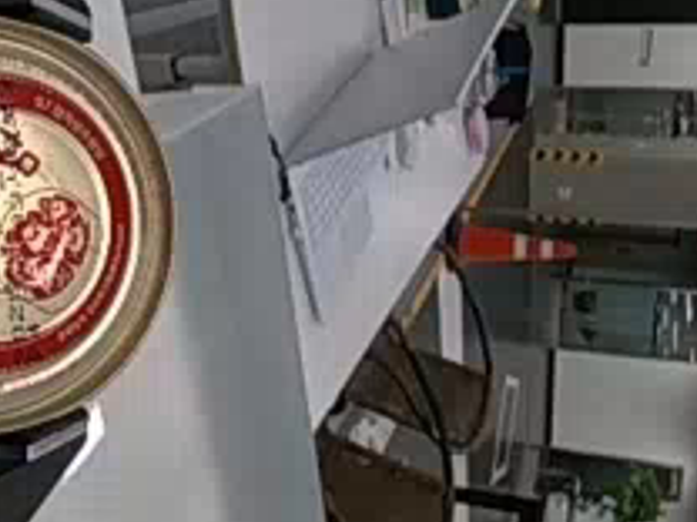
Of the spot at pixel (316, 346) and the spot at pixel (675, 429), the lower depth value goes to the spot at pixel (316, 346).
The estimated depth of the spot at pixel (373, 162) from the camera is 112 cm.
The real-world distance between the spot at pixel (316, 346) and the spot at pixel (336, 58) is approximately 39 cm.
